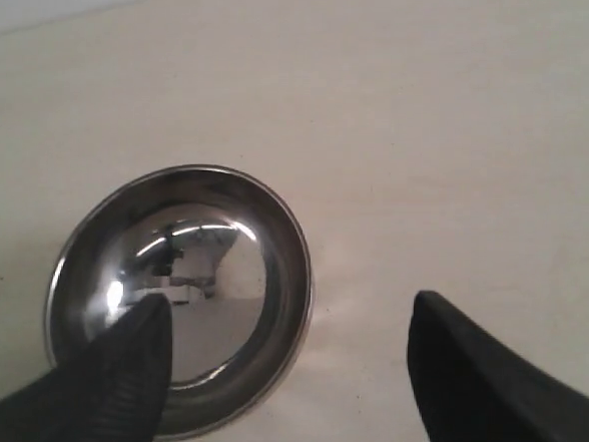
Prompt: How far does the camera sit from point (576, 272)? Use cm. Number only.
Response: 27.9

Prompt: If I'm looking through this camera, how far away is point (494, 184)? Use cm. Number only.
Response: 30.9

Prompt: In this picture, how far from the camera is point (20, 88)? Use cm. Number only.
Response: 42.0

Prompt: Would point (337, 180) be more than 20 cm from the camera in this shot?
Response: yes

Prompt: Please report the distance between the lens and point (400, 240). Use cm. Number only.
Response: 30.4

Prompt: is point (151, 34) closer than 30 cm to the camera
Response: no

